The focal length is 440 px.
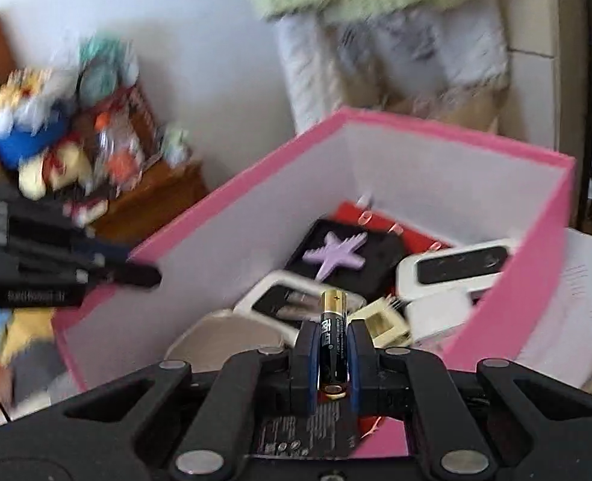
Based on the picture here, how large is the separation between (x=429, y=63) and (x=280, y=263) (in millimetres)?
1099

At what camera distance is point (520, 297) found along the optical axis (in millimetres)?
223

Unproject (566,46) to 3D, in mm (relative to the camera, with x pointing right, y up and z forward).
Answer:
(660, 482, 885)

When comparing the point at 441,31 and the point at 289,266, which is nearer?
the point at 289,266

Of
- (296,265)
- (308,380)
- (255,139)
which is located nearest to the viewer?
(308,380)

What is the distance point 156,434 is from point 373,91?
144.2 cm

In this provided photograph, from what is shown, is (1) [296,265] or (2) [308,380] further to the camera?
(1) [296,265]

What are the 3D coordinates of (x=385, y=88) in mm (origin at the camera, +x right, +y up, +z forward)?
(293, 505, 1408)

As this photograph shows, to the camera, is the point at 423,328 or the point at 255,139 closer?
the point at 423,328

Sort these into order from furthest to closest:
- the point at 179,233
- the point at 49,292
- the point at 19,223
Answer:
the point at 179,233 > the point at 19,223 > the point at 49,292

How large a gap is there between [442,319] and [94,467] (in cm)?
23.8

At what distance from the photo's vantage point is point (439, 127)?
31.0 centimetres

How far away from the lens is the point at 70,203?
3.115 ft

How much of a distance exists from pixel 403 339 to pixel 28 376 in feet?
2.500

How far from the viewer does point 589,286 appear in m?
0.287

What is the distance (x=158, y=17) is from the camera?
1.150 metres

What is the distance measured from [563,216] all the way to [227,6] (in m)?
1.271

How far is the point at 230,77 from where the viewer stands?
1344 mm

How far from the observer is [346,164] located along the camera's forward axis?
0.399m

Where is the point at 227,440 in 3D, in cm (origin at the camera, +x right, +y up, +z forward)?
(-1.1, -3.0, 6.3)

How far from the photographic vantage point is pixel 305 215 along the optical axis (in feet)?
1.263

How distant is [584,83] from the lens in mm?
976

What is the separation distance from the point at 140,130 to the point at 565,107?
1091 millimetres
